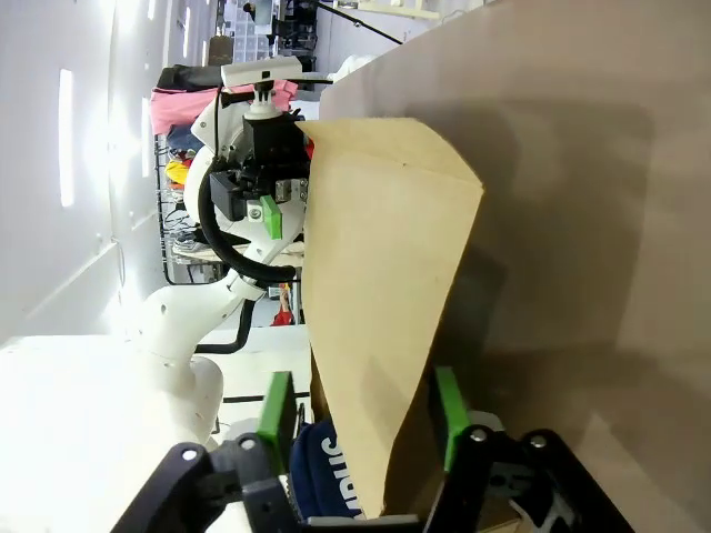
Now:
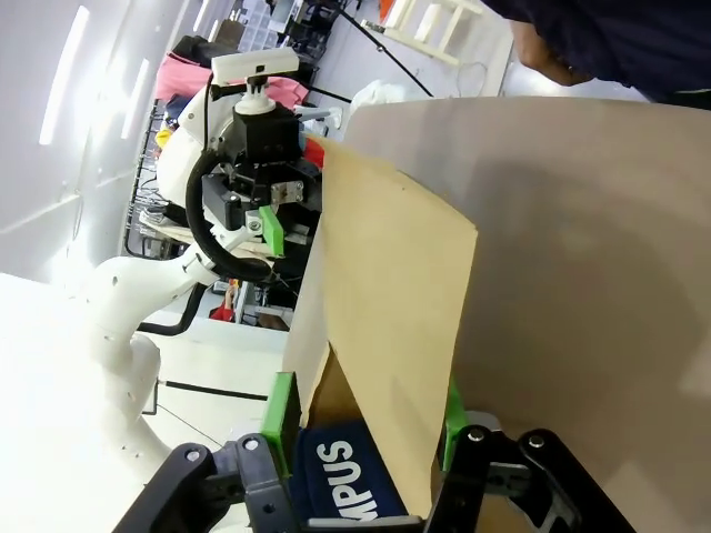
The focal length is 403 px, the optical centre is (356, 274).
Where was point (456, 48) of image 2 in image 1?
[433, 2]
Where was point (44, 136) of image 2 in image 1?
[65, 196]
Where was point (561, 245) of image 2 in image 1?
[485, 185]
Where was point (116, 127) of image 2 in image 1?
[134, 169]
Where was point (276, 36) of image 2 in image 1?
[265, 39]
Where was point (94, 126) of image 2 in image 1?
[113, 173]
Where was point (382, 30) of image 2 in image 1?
[356, 5]
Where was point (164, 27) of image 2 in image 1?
[153, 63]
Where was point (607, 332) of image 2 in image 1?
[543, 278]
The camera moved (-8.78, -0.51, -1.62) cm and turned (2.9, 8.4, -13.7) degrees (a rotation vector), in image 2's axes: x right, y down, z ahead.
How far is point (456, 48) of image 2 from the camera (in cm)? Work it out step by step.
Match in image 1: (433, 2)
Lens distortion: too large to triangulate
Depth by eye ≈ 210.4 cm
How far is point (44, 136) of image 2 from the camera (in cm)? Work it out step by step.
Match in image 1: (65, 196)
Lens distortion: too large to triangulate
Depth by eye ≈ 228.5 cm
